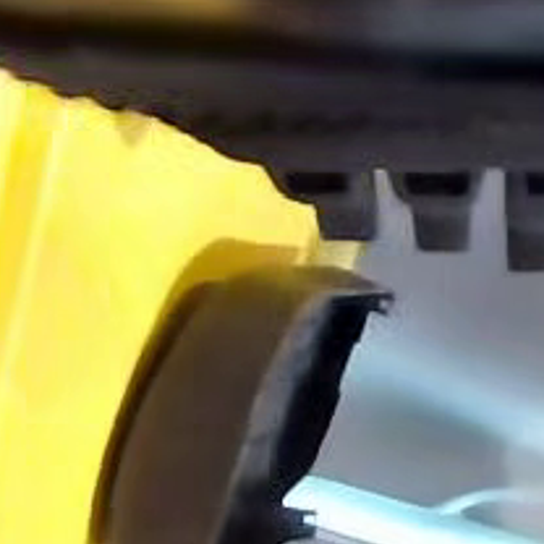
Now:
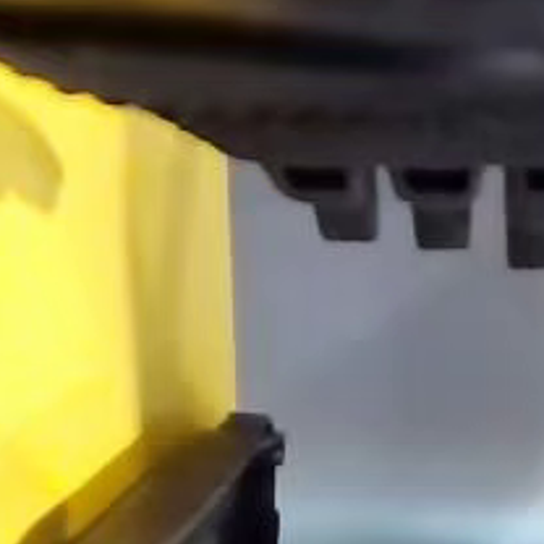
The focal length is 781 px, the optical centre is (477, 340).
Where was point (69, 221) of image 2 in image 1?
out of view
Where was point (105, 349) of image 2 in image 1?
hidden
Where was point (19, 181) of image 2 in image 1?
out of view
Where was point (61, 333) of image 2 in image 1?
hidden
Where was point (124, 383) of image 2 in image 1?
hidden
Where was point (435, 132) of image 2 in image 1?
on the gripper
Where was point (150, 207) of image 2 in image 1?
hidden
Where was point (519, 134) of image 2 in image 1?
on the gripper
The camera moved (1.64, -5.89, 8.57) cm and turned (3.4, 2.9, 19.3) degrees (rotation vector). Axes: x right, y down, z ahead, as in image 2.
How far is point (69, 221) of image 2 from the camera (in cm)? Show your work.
Match in image 1: out of view, so can't triangulate
Estimated depth ≈ 26.3 cm
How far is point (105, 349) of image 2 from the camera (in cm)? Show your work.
Match in image 1: hidden, so can't triangulate
Estimated depth ≈ 28.9 cm
